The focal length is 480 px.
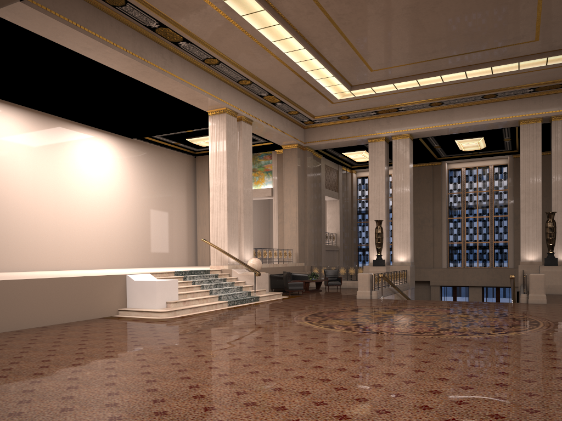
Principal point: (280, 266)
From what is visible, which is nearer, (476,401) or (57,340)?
(476,401)

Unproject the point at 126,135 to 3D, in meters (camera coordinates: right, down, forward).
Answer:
(-6.22, -5.27, 19.46)

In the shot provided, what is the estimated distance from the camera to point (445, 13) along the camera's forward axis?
40.0ft

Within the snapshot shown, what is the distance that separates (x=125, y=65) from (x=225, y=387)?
10.5 metres

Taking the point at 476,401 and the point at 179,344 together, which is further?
the point at 179,344

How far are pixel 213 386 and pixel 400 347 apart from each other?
319 centimetres

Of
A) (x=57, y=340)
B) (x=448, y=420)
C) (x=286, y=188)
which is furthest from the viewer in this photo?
(x=286, y=188)

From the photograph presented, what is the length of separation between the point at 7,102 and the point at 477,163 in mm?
21551

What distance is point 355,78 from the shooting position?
1654 cm

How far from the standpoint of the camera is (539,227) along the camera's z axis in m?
17.8

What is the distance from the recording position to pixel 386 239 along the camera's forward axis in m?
20.5

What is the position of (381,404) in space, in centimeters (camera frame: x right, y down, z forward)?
(89, 124, 430)

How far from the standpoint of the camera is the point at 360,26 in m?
12.8

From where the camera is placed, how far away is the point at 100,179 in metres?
18.5

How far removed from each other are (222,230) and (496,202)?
631 inches

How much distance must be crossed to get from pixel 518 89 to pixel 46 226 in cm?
1715

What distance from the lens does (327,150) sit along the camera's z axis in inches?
920

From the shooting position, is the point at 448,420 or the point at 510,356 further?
the point at 510,356

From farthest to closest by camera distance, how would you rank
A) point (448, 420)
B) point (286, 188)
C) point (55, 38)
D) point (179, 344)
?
point (286, 188) > point (55, 38) > point (179, 344) > point (448, 420)

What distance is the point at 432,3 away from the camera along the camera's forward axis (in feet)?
38.3

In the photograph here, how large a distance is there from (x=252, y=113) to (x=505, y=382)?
14.6 metres

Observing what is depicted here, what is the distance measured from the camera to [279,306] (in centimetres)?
1314

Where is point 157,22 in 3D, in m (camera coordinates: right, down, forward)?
(-3.06, -6.07, 12.02)
